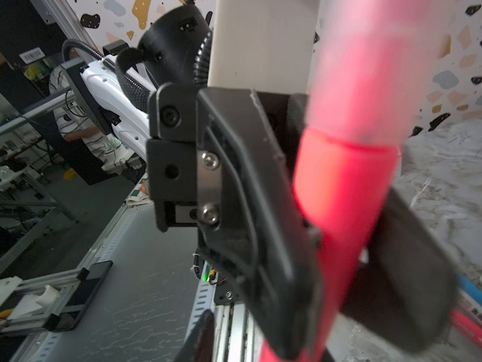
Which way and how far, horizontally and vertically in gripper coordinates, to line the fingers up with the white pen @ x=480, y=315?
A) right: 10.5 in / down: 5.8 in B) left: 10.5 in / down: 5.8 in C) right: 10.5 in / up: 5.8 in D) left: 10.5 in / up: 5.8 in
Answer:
A
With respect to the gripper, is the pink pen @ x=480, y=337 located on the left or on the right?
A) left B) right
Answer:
B
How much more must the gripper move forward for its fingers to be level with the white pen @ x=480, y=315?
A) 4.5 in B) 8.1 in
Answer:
A
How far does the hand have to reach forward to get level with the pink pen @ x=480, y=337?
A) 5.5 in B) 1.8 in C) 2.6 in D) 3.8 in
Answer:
D
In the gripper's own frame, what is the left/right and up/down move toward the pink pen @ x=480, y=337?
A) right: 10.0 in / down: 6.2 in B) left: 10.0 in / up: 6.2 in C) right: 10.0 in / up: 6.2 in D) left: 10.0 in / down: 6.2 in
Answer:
A
